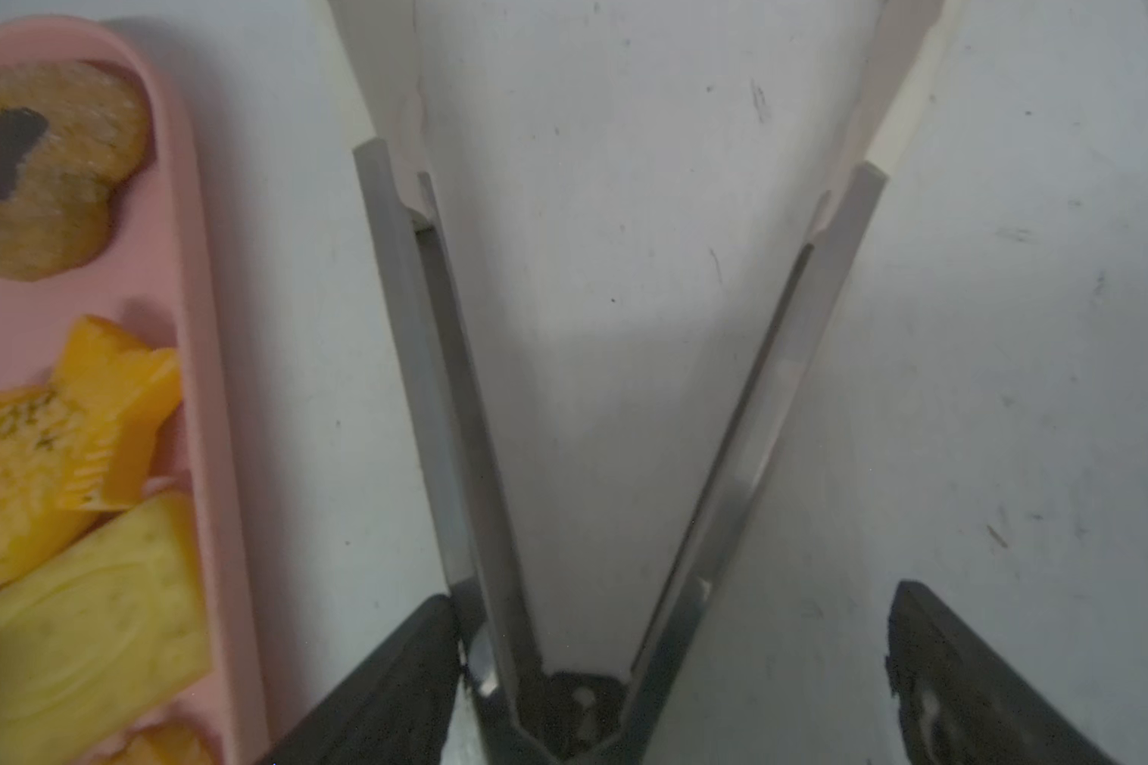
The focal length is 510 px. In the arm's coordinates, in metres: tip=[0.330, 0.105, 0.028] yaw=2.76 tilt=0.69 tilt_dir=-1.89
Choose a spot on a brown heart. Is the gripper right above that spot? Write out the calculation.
Brown heart: at (31, 165)
Going straight down, the gripper lands at: (658, 601)
Gap right in the image ≈ -0.144 m
Gap up in the image ≈ 0.087 m
Image right, in the arm's axes = (cos(yaw), sin(yaw)) = (cos(2.76), sin(2.76)) = (-0.928, 0.372)
Image up, in the arm's axes = (-sin(yaw), cos(yaw)) = (-0.372, -0.928)
Move = gap right × image right + gap up × image up = -0.144 × (-0.928, 0.372) + 0.087 × (-0.372, -0.928) = (0.101, -0.134) m
New position = tip + move = (0.330, 0.105) + (0.101, -0.134) = (0.431, -0.029) m
Length of the move = √(0.101² + (-0.134)²) = 0.168 m
Lined up (within 0.02 m)? 0.168 ≥ 0.02, so no
